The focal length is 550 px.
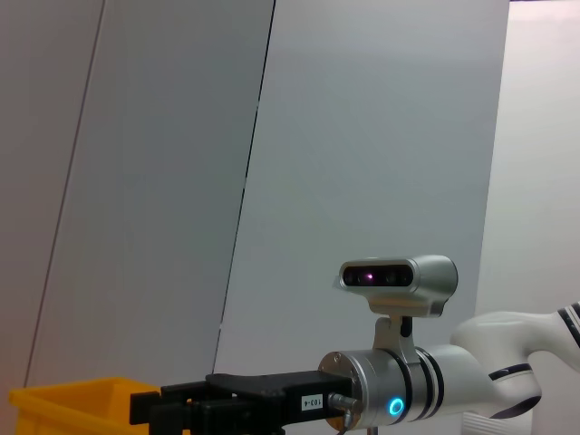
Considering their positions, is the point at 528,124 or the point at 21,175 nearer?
the point at 21,175

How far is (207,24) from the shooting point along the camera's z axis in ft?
2.705

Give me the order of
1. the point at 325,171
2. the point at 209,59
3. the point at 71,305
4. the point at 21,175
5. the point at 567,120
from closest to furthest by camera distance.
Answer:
the point at 21,175
the point at 71,305
the point at 209,59
the point at 325,171
the point at 567,120

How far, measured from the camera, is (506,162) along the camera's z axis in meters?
2.680

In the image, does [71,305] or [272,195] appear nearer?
[71,305]

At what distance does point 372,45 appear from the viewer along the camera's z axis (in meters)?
0.961

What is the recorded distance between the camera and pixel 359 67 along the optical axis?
3.155 feet

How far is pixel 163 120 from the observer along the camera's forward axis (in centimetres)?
74.4

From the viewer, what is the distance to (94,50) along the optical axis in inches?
24.22

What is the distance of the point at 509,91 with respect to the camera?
2697 millimetres

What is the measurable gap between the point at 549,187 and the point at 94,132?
2.467 m

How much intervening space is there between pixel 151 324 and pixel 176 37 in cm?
39.4

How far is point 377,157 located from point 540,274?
204.1 cm

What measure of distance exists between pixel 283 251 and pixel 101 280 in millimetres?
358

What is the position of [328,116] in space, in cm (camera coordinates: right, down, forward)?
(7.8, -18.2, 96.3)

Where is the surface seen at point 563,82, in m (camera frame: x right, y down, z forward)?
(1.318, -0.650, 2.633)

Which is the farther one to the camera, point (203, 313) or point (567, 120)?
point (567, 120)

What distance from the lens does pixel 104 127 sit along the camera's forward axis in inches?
25.20

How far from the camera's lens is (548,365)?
266.1 cm

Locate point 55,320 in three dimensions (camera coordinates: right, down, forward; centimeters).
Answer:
(-24.5, 10.8, 59.9)

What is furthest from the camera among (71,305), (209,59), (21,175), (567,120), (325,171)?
(567,120)

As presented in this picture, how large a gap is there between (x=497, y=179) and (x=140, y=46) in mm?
2344

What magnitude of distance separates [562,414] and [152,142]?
8.557ft
